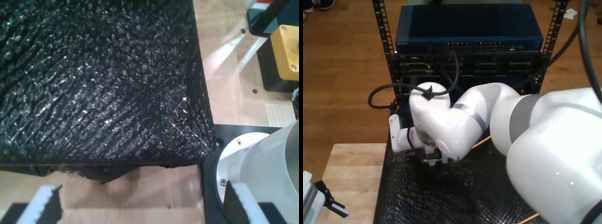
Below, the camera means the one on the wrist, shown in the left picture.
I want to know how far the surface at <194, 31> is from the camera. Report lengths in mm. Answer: 312 mm.
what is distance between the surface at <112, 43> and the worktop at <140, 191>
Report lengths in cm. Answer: 16.2 cm.
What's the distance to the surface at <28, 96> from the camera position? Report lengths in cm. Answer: 22.7 cm.
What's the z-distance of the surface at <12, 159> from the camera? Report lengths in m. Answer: 0.209 m.
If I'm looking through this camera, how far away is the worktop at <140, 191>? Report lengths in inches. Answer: 12.5 in.
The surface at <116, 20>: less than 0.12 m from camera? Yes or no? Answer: No.
